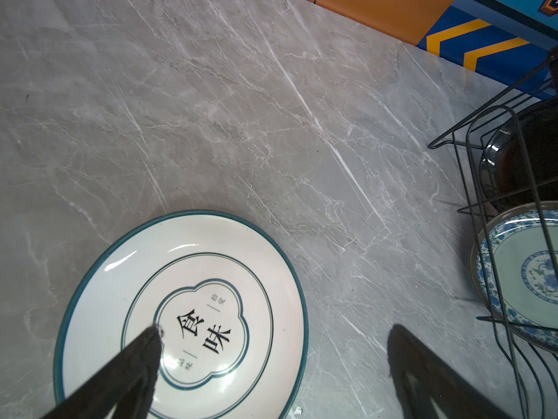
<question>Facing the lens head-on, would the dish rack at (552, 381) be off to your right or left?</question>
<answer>Left</answer>
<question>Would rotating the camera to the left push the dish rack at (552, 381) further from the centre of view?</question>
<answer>Yes</answer>
